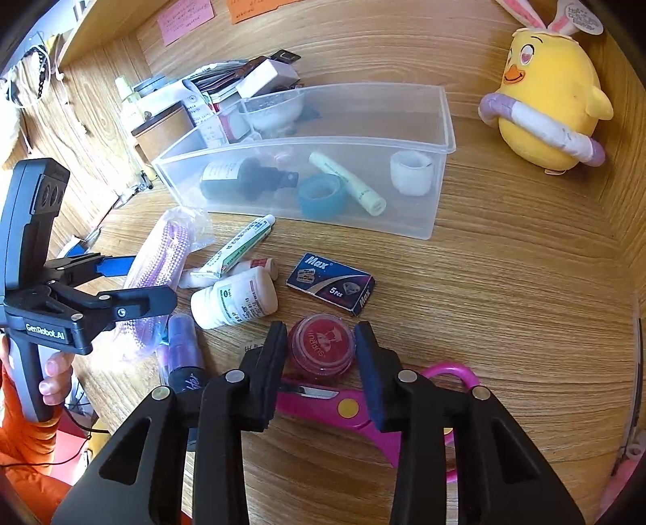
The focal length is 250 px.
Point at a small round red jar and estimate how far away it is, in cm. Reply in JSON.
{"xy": [321, 347], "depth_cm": 11.1}
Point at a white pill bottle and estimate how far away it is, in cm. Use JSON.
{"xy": [234, 299], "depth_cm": 13.3}
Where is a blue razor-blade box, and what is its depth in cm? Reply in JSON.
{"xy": [331, 283], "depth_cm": 15.0}
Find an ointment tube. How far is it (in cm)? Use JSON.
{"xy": [242, 246], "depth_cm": 16.6}
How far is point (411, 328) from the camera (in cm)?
12.9
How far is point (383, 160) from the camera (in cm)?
12.5
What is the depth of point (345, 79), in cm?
30.5
